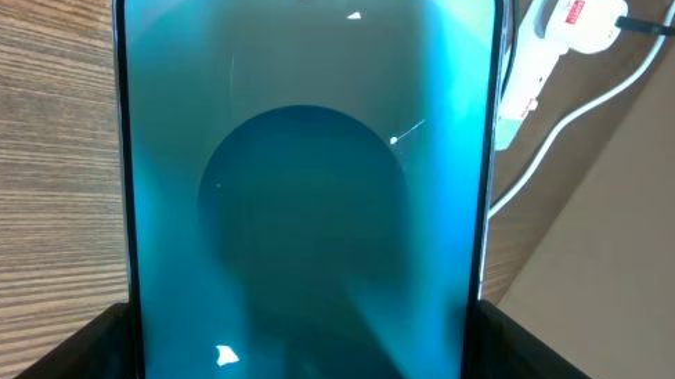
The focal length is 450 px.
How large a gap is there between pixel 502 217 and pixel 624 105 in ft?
0.88

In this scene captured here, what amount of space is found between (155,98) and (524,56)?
14.49 inches

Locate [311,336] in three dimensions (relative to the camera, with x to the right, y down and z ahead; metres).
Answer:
(-0.005, 0.030, 0.092)

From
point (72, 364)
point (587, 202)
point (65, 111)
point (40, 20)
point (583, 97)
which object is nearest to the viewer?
point (72, 364)

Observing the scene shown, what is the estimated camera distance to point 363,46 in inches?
3.07

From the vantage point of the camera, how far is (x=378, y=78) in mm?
80

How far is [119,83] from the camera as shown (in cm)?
7.6

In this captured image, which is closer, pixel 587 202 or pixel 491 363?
pixel 491 363

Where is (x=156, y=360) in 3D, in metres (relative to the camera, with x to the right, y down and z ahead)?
(-0.037, 0.035, 0.090)

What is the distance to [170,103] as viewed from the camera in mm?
78

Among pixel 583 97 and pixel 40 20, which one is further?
pixel 583 97

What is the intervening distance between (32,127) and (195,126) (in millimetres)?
143

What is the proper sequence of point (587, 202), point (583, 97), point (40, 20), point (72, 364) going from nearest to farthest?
point (72, 364), point (40, 20), point (583, 97), point (587, 202)

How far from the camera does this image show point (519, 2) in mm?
363

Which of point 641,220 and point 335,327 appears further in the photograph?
point 641,220

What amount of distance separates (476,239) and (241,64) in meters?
0.06

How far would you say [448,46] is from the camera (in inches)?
3.10

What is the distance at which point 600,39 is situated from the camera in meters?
0.35

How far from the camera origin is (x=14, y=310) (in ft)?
0.72

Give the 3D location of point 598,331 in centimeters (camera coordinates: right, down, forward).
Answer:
(40.0, 21.8, 73.1)

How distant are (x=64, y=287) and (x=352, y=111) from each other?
8.71 inches

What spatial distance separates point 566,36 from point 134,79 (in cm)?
36.2

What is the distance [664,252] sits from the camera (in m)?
0.68
